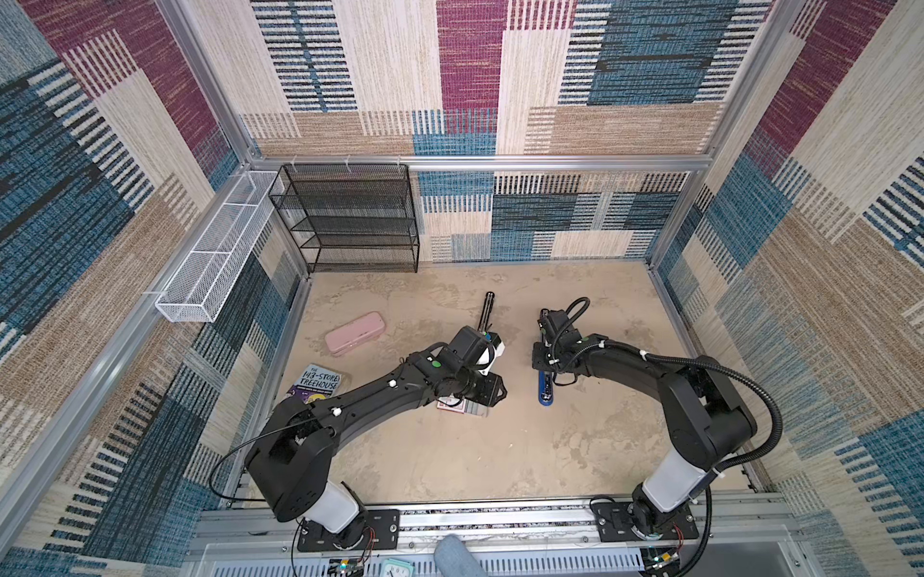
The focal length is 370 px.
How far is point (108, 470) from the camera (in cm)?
57.3
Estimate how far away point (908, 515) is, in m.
0.56
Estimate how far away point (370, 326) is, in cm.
105.7
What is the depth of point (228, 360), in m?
0.86
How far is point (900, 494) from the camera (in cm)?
57.2
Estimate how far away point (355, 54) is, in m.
0.78
